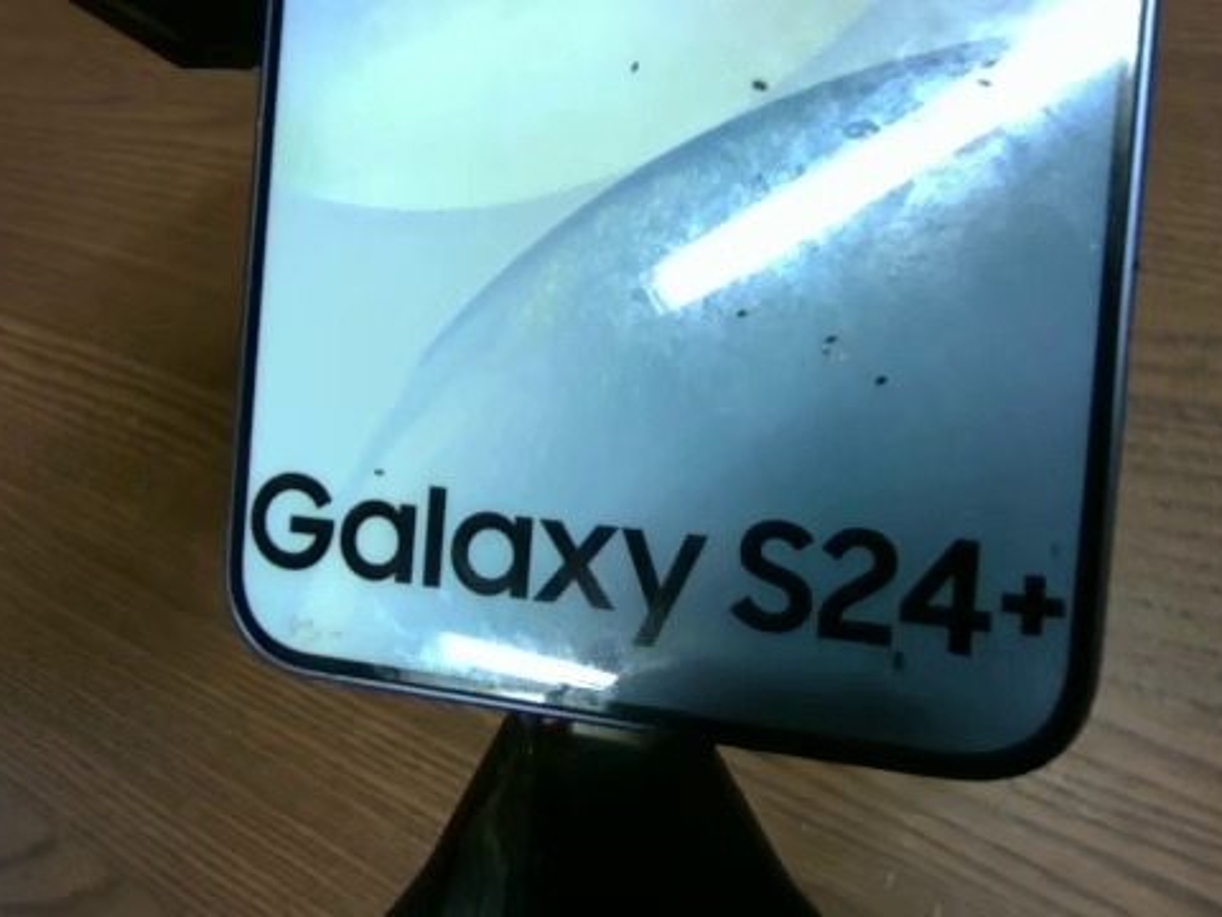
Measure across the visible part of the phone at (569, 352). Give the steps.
True span ≈ 7.2 cm
Edge pixels: (246, 329), (1122, 394)
Span in the image = √((1122 − 246)² + (394 − 329)²) = 878 px
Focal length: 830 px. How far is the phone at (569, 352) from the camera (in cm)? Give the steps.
Distance from the camera = focal length × true span ÷ span in the image = 830 × 7.2 ÷ 878 = 6.8 cm
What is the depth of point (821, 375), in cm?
6.4
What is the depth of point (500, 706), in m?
0.071
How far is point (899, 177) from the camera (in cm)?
6.3
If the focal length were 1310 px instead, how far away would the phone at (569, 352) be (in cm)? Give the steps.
Distance from the camera = focal length × true span ÷ span in the image = 1310 × 7.2 ÷ 878 = 10.7 cm
